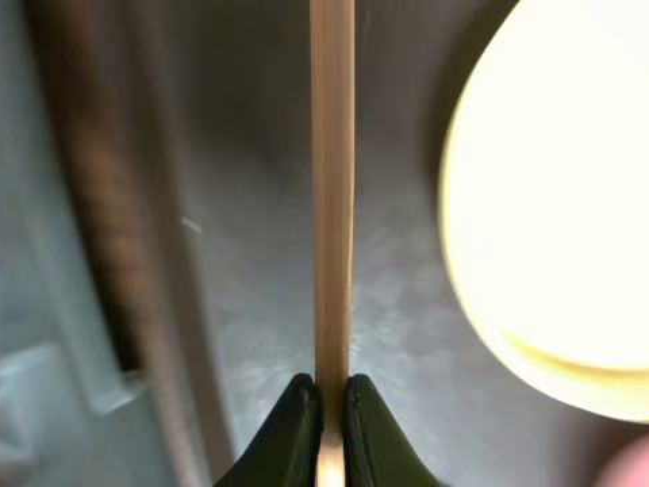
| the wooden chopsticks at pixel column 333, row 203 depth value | 0.087 m |
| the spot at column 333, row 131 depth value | 0.083 m |
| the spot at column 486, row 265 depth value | 0.182 m |
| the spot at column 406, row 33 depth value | 0.167 m |
